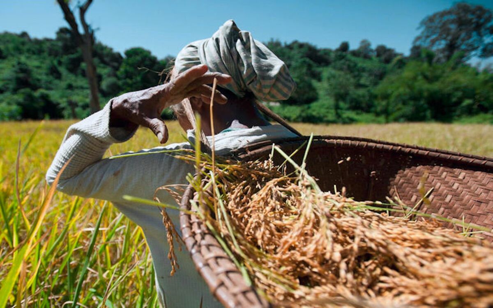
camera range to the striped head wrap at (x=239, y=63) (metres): 0.840
